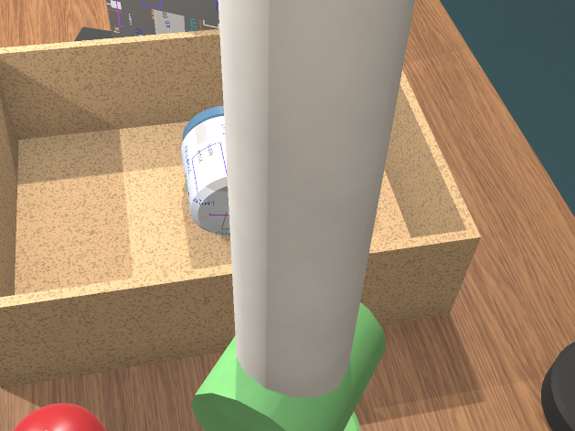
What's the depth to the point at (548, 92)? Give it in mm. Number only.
1826
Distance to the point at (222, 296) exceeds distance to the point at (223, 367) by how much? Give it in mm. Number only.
126
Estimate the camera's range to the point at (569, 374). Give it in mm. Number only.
625
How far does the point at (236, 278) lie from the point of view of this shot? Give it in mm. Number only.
390
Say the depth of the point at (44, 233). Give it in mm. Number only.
730
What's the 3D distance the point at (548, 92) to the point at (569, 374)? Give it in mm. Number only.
1342
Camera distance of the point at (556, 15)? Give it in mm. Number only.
2031
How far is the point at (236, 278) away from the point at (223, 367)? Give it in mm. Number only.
99
